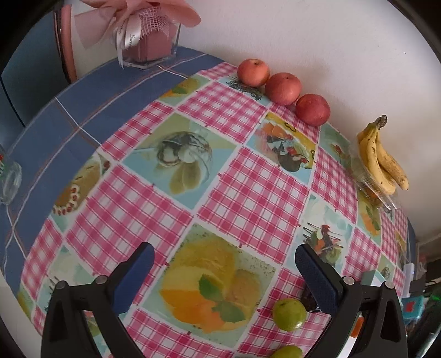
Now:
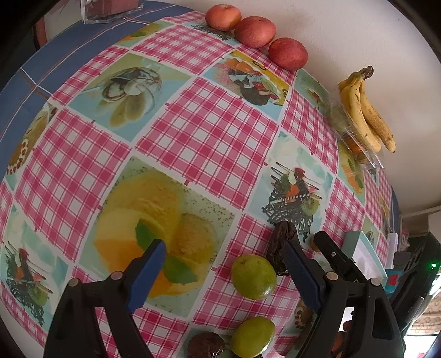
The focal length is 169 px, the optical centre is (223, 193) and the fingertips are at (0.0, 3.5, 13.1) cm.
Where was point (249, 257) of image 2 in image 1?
[287, 300]
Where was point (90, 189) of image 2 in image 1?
[156, 247]
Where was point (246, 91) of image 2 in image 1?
[282, 159]
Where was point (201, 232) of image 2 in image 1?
[251, 283]
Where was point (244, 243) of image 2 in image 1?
[282, 289]
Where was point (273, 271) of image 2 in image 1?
[304, 310]
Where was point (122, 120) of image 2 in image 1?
[181, 188]
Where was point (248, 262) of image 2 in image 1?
[287, 304]
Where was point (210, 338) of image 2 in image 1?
out of view
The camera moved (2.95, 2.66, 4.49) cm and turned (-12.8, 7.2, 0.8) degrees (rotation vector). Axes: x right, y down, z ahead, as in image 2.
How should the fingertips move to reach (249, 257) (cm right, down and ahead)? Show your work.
Same point in image 1: (287, 300)
Lens distortion: too large to triangulate
Depth ≈ 13.7 cm
Right of the camera ≈ 2.2 cm
Down from the camera ≈ 5.5 cm
Offset = (right, down, depth) − fingertips = (2.2, 5.5, 13.7) − (0.0, 3.5, 13.1) = (2.2, 2.0, 0.6) cm
Between the fingers? no
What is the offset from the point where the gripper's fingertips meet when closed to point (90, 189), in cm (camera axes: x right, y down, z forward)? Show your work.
Same point in image 1: (156, 247)
Lens distortion: too large to triangulate
Depth ≈ 12.0 cm
Right of the camera ≈ -12.2 cm
Down from the camera ≈ -0.4 cm
Offset = (right, down, depth) − fingertips = (-12.2, -0.4, 12.0) − (0.0, 3.5, 13.1) = (-12.2, -3.9, -1.1) cm
Between the fingers? no
